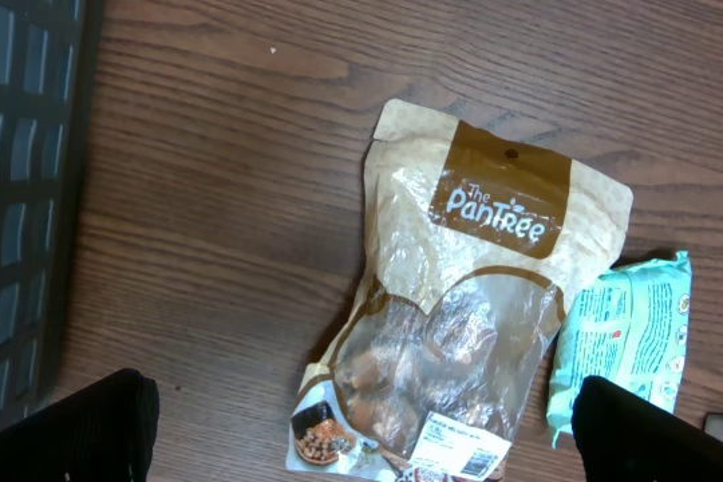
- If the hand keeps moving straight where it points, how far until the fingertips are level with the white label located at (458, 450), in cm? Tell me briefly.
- Roughly 10 centimetres ahead of the tips.
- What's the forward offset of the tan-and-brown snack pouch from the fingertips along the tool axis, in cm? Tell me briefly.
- Roughly 14 centimetres ahead of the tips.
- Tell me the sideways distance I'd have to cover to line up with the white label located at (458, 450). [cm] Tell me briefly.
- Around 6 centimetres to the right.
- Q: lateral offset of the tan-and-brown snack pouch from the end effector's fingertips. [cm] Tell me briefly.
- For the tan-and-brown snack pouch: 7 centimetres to the right.
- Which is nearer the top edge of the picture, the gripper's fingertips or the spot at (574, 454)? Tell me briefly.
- The gripper's fingertips are closer to the top edge than the spot at (574, 454).
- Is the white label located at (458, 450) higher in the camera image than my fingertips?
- No.
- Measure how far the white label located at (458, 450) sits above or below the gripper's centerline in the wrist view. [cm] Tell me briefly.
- 14 centimetres down relative to the gripper axis.
